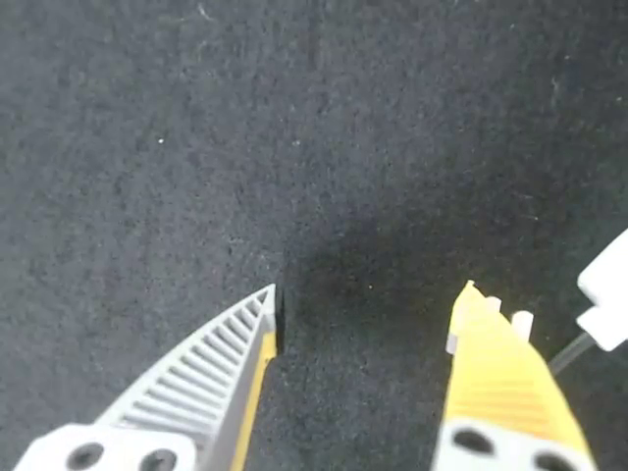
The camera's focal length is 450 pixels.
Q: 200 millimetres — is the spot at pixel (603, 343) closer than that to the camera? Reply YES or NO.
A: YES
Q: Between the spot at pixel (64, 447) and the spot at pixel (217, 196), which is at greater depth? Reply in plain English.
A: Looks like the spot at pixel (217, 196).
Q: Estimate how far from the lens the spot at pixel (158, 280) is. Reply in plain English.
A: I'd say 139 millimetres.
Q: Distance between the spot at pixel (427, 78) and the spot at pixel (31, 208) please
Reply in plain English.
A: Around 123 millimetres.
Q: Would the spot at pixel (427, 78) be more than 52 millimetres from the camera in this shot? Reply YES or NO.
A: YES
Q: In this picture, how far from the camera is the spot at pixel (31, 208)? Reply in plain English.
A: 137 millimetres, roughly.
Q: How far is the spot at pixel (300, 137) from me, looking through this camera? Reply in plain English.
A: The depth is 129 millimetres.
